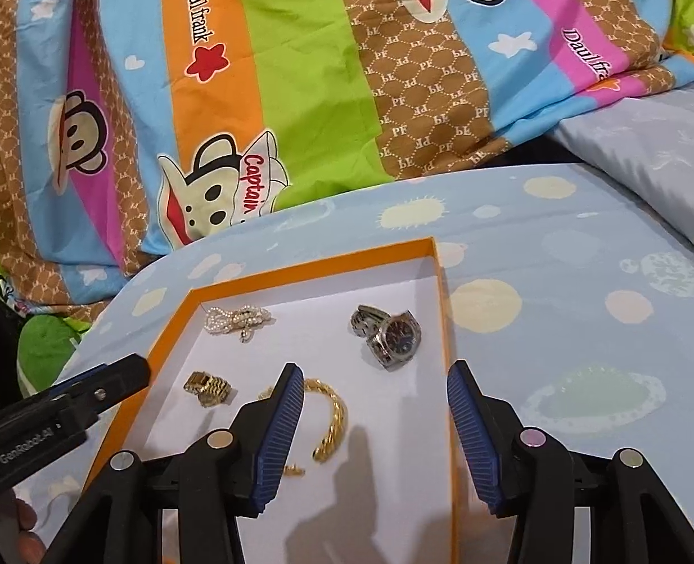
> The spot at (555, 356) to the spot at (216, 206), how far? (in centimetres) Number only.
43.8
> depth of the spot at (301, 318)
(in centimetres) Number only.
24.6
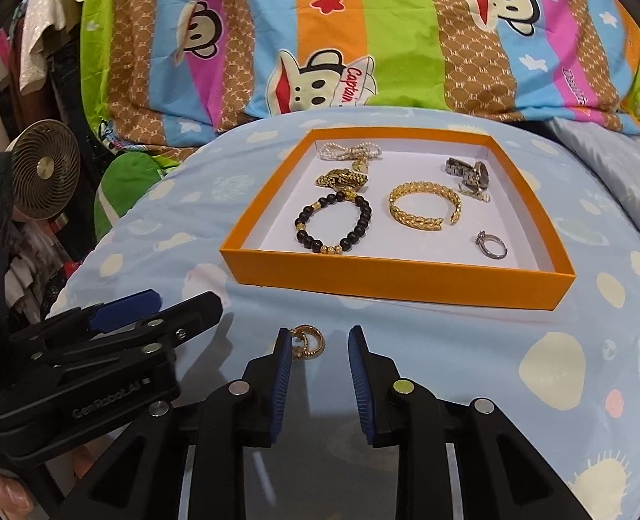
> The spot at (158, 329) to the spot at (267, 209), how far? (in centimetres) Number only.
13.0
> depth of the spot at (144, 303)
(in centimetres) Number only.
15.9
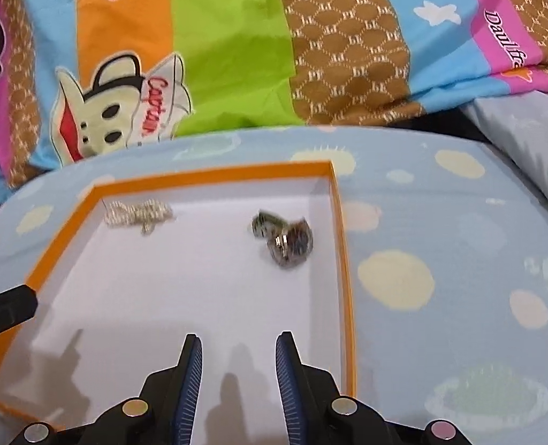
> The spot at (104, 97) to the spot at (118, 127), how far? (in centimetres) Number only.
4.8
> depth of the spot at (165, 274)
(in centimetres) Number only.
21.1
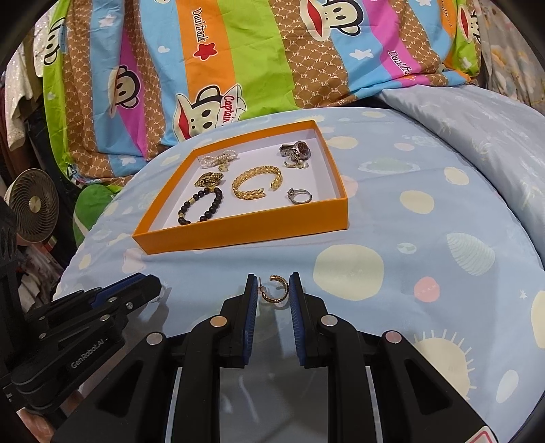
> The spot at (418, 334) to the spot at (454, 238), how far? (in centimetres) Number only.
8.8
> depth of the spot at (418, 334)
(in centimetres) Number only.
9.2
